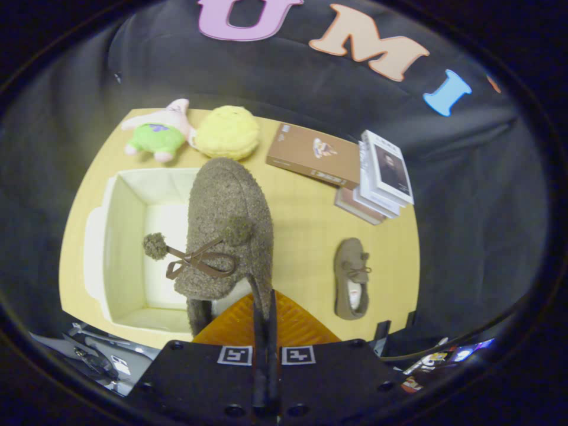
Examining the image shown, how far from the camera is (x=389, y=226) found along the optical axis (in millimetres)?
567

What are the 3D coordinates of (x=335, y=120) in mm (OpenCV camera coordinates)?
(221, -441, 708)

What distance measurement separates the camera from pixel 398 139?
2.385ft

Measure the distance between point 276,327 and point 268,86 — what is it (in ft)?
2.555

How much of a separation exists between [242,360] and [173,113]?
55.8 centimetres

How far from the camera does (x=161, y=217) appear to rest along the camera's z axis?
364mm

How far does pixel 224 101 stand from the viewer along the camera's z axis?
0.641 m

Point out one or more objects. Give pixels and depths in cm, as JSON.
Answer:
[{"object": "open white storage box", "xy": [123, 207], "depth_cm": 25.8}]

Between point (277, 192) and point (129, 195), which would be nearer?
point (129, 195)

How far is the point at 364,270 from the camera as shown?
0.387 metres

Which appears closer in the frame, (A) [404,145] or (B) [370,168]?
(B) [370,168]

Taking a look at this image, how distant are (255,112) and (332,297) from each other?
0.804 m

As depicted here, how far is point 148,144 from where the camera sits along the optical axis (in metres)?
0.336

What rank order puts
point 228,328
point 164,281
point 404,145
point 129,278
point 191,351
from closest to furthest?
point 191,351 → point 228,328 → point 129,278 → point 164,281 → point 404,145

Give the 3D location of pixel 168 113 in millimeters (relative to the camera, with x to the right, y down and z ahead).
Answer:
(-289, -300, 372)

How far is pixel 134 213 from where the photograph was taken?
29.9cm

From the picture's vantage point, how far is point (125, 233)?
0.265 meters

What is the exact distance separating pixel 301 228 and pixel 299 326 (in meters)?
0.387
